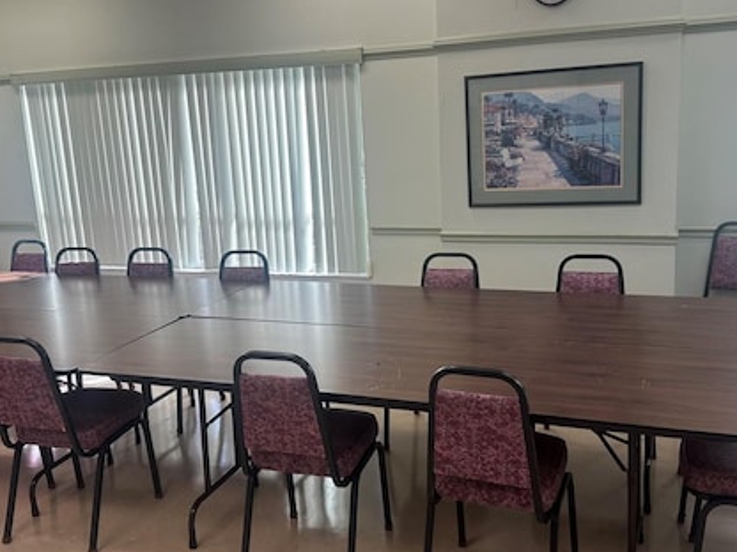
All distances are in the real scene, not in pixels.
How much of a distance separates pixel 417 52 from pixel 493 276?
1605mm

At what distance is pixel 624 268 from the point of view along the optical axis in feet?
15.0

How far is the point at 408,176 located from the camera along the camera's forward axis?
201 inches

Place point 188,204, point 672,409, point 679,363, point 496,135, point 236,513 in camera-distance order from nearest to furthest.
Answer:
point 672,409 → point 679,363 → point 236,513 → point 496,135 → point 188,204

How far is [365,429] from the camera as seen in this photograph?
283 centimetres

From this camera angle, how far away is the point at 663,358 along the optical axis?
2.66 meters

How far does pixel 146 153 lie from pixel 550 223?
10.7ft

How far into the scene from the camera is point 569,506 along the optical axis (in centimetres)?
266

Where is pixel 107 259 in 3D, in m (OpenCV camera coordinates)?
(-2.23, -0.14, 6.18)

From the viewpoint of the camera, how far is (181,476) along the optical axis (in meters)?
3.53

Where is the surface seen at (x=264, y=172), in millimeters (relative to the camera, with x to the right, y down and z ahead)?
(-790, -789, 5525)

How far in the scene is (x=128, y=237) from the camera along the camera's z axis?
6081mm

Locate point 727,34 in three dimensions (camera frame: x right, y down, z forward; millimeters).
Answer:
(2118, -1428, 4290)

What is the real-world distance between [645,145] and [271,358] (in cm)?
297

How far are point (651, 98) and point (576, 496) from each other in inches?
96.0

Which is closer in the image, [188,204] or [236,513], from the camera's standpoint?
[236,513]

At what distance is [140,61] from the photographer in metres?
5.66

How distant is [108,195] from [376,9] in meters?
2.73

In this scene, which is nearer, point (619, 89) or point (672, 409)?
point (672, 409)

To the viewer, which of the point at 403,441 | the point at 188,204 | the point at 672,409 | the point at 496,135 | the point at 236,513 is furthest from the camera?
the point at 188,204

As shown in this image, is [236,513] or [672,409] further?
[236,513]

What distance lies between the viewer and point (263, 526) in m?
3.05

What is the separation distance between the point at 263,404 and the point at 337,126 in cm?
313
